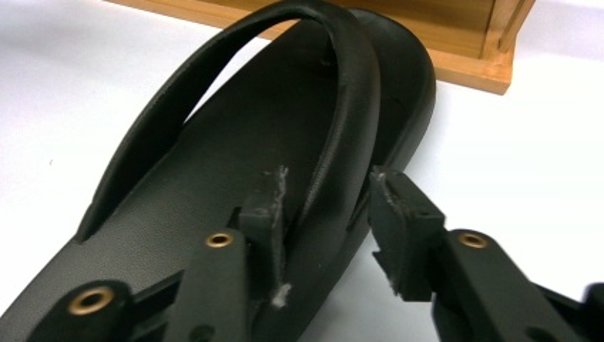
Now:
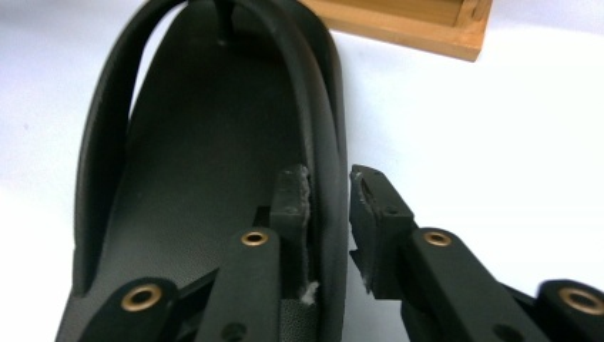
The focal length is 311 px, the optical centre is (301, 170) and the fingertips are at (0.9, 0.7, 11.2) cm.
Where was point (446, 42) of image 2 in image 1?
[474, 74]
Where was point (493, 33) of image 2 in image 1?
[520, 63]
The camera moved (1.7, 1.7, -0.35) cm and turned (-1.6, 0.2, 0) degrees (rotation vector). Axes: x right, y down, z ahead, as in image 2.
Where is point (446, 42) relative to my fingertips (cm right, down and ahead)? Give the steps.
In image 1: (474, 74)
Lens distortion: small
Without the rotation = (474, 74) rotated by (1.6, -0.2, 0) degrees = (474, 65)
Disparity in x = 474 - 446 = 28 px
Pixels from centre = 474 - 301 = 173 px
Depth = (focal length * move right - pixels from centre * move ahead) / disparity = (311 * 1.7 - 173 * (-0.35)) / 28 = (528.7 - (-60.55)) / 28 = 589.25 / 28 = 21.0 cm
Right of the camera = (x - centre x) * depth / focal length = (446 - 301) * 21.0 / 311 = 9.8 cm
Down from the camera = (y - centre y) * depth / focal length = (42 - 170) * 21.0 / 311 = -8.6 cm
From the fingertips = (right, down, depth) - fingertips = (9.8, -8.6, 21.0) - (0.9, 0.7, 11.2) = (8.9, -9.3, 9.8) cm
Between the fingers? no
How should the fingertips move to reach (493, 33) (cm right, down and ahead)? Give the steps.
In image 1: (520, 63)
Lens distortion: small
Without the rotation = (520, 63) rotated by (1.6, -0.2, 0) degrees = (521, 53)
Disparity in x = 521 - 493 = 28 px
Pixels from centre = 521 - 301 = 220 px
Depth = (focal length * move right - pixels from centre * move ahead) / disparity = (311 * 1.7 - 220 * (-0.35)) / 28 = (528.7 - (-77)) / 28 = 605.7 / 28 = 21.6 cm
Right of the camera: about 13.5 cm
Down from the camera: about -9.7 cm
From the fingertips = (right, down, depth) - fingertips = (13.5, -9.7, 21.6) - (0.9, 0.7, 11.2) = (12.6, -10.4, 10.4) cm
Between the fingers? no
